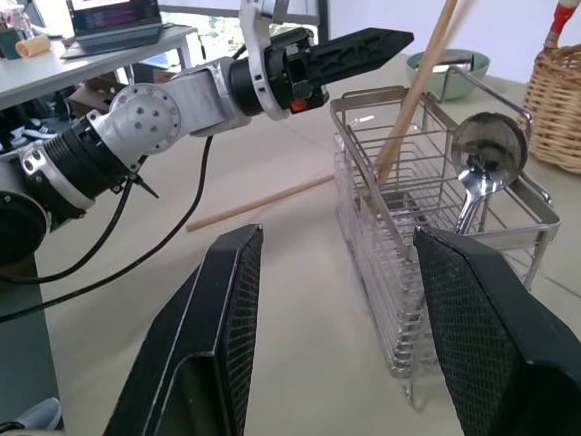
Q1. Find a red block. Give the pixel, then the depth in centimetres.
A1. Red block not found.

Q2. Does the surface at [580, 279] fall at a range of less than 50 cm from the camera? Answer yes or no.
A2. Yes.

Q3. The surface at [207, 311] is how far from the camera?
A3. 6.5 cm.

